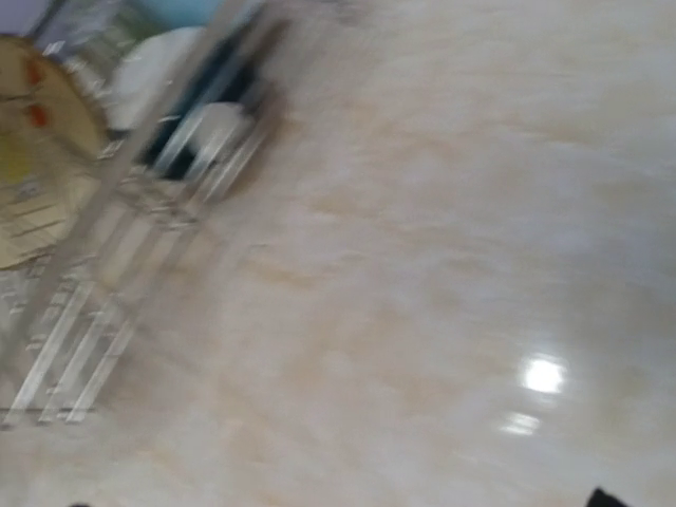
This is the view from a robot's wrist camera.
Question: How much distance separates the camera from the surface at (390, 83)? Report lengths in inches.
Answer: 13.7 in

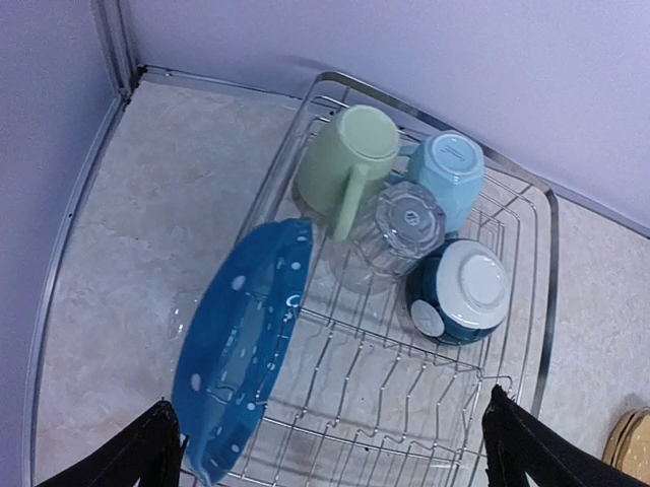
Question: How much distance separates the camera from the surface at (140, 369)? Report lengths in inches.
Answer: 11.8 in

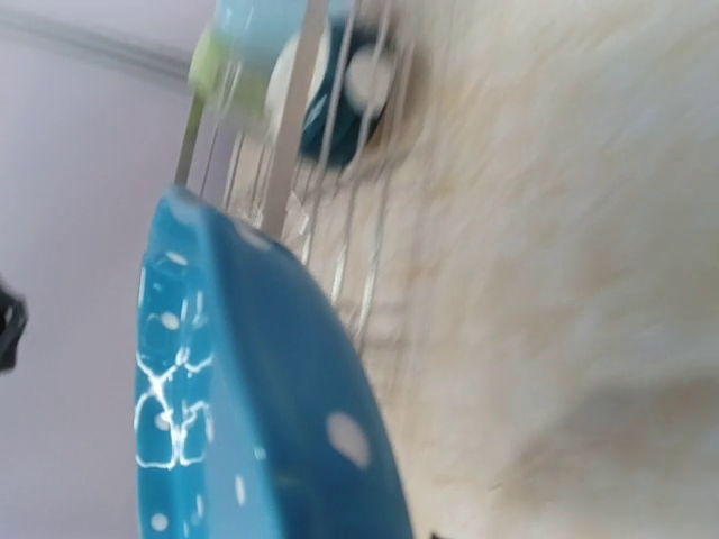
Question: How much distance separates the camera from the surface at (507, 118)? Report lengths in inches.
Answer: 12.9 in

